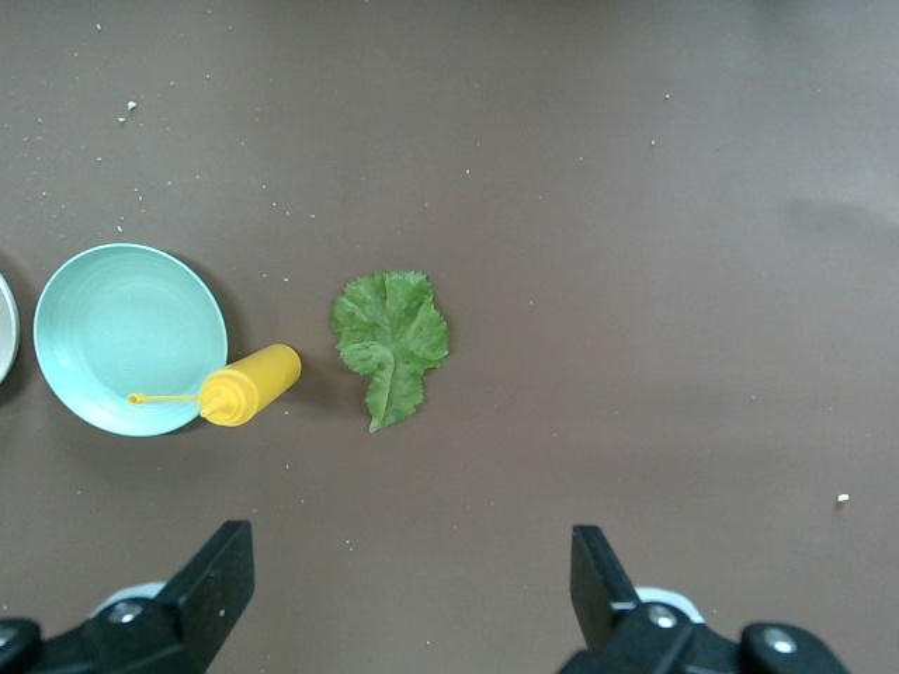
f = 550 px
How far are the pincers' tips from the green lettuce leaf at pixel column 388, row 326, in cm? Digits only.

40.3

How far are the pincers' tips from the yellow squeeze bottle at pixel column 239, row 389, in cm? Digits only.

30.9

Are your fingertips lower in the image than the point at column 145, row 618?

no

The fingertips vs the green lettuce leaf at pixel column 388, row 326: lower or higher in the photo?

lower

